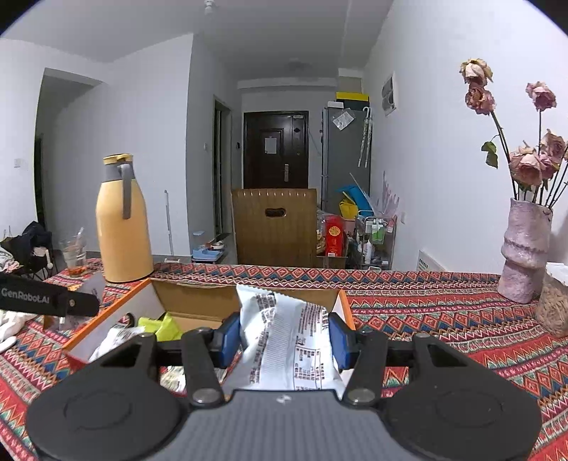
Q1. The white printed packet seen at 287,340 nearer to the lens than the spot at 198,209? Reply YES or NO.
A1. YES

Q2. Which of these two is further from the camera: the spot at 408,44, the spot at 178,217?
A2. the spot at 178,217

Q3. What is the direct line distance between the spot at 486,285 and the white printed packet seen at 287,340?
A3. 0.68 meters

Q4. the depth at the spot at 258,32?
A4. 2.27 meters

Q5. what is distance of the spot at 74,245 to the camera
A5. 0.56 meters

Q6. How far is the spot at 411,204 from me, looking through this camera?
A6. 1.58 meters

